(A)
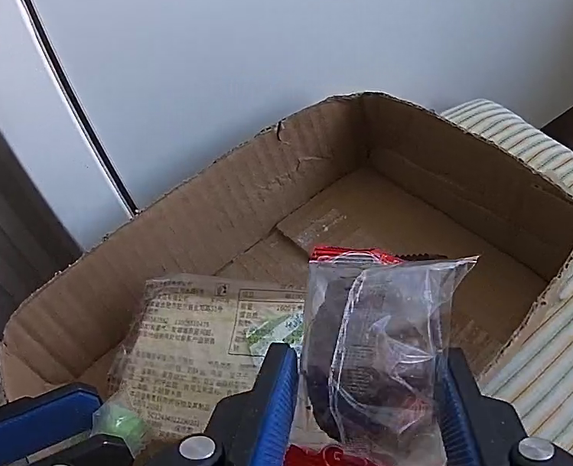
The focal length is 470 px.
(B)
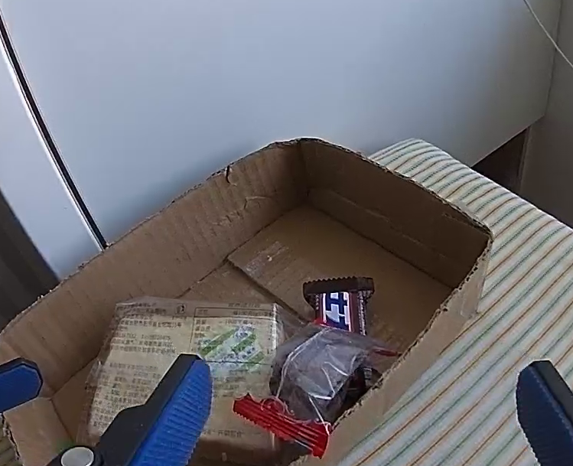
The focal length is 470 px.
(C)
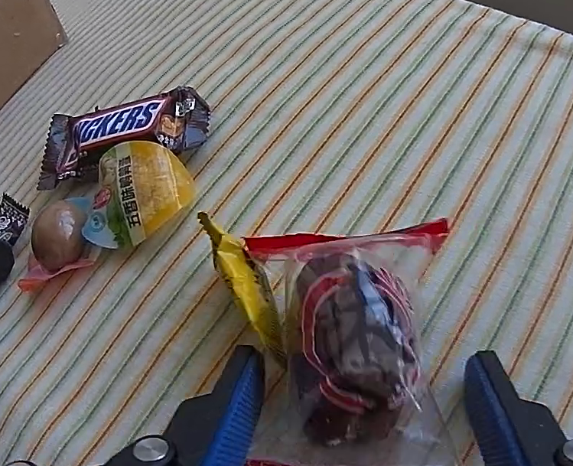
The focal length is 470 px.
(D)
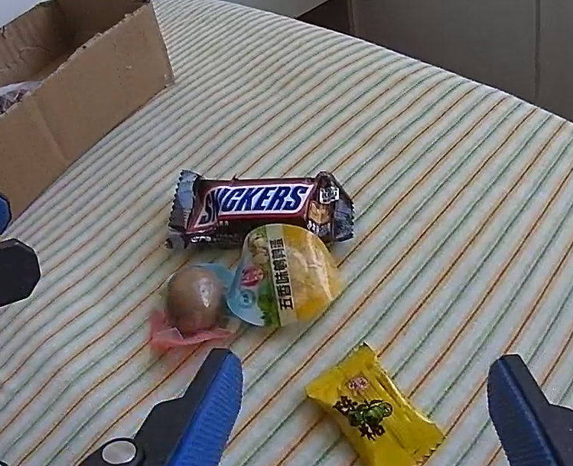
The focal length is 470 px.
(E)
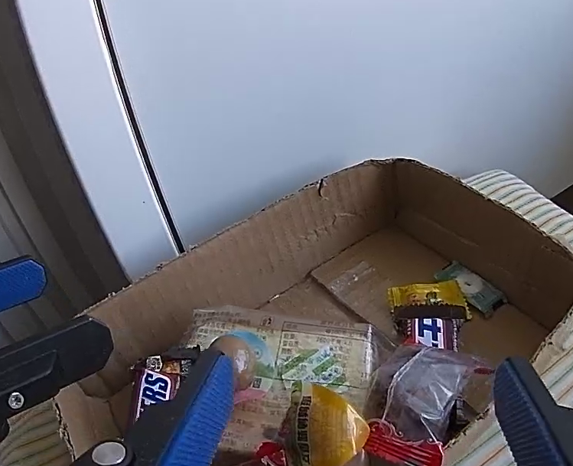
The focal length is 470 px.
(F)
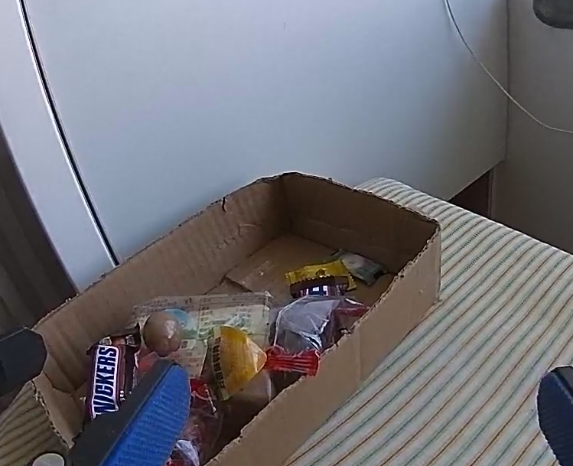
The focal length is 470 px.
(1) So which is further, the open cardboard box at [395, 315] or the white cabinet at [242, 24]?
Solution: the white cabinet
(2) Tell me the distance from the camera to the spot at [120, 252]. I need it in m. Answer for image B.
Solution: roughly 0.278 m
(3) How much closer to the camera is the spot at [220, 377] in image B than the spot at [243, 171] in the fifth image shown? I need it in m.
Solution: 0.091 m
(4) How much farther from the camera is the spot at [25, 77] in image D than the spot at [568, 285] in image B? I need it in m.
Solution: 0.094 m
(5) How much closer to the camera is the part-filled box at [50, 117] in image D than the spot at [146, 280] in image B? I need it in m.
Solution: 0.052 m
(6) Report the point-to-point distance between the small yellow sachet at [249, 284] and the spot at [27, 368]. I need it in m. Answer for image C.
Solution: roughly 0.101 m
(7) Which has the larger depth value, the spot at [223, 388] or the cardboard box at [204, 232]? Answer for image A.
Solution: the cardboard box at [204, 232]
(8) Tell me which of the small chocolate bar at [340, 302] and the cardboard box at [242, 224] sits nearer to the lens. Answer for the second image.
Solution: the small chocolate bar
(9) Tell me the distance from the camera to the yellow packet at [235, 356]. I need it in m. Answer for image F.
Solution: roughly 0.237 m
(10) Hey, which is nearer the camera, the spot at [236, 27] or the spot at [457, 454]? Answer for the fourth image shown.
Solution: the spot at [457, 454]
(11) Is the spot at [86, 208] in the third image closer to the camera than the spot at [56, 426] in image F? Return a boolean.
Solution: true
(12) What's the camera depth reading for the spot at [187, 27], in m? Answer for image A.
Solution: roughly 0.235 m
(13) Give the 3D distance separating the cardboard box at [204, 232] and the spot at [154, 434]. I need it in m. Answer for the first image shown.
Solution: roughly 0.119 m
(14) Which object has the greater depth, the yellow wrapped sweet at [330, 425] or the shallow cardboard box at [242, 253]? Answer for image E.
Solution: the shallow cardboard box
